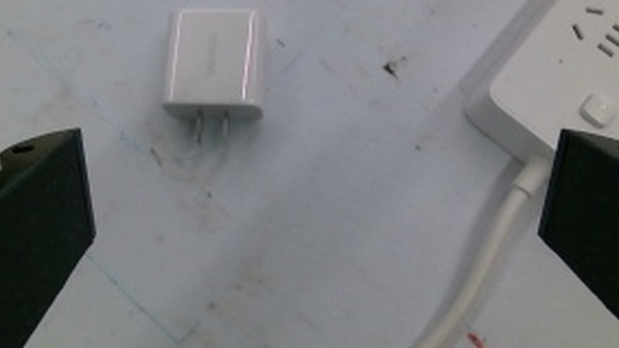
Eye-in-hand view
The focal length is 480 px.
> After swapping the positions of the white charger and the white power strip in an editor, which side of the white charger is the white power strip on, left or right?
a: right b: left
b
> From this camera angle, which side of the white power strip should you search to find the white charger: left or right?
a: left b: right
a
